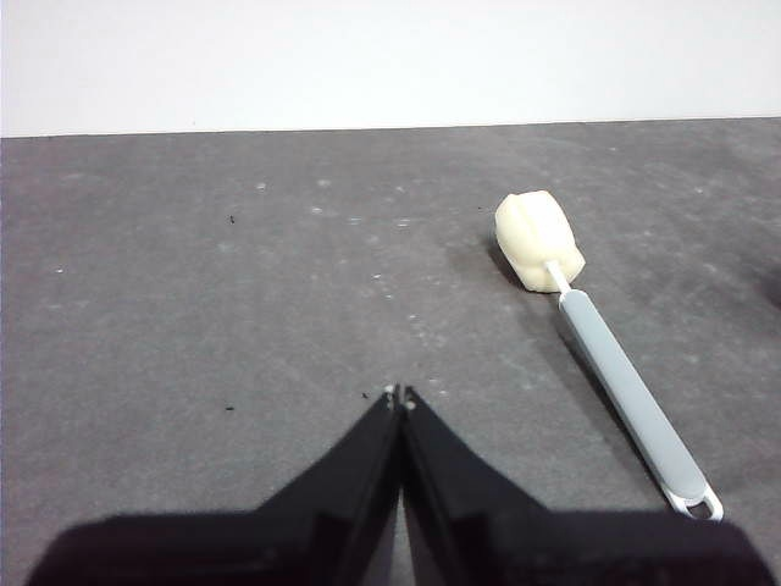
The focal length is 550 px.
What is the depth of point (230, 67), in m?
0.67
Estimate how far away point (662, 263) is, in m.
0.47
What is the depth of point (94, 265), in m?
0.42
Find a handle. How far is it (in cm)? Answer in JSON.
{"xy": [681, 481], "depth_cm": 25.5}
